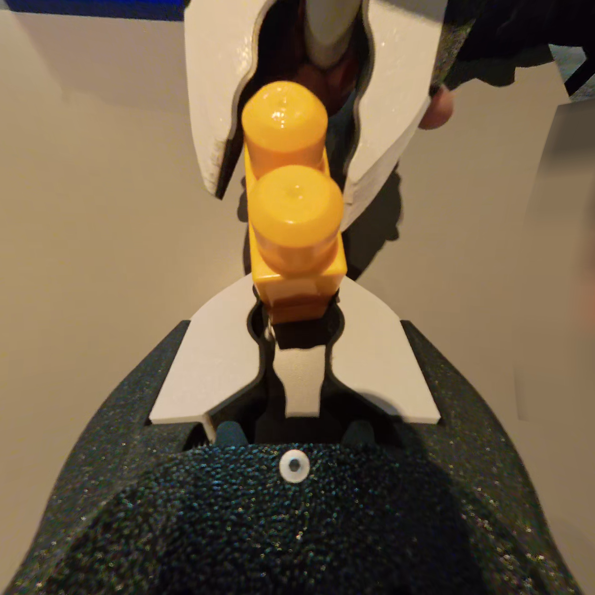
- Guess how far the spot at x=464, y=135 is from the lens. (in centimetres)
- 20.0 cm.
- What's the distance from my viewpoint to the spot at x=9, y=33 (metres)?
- 0.220 m.
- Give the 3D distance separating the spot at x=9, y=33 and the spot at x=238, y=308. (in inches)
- 13.9 in.
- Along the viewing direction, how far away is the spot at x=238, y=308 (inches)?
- 3.9 in.
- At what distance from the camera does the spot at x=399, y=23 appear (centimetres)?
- 8.2 cm.
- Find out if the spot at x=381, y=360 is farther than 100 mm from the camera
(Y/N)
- N.
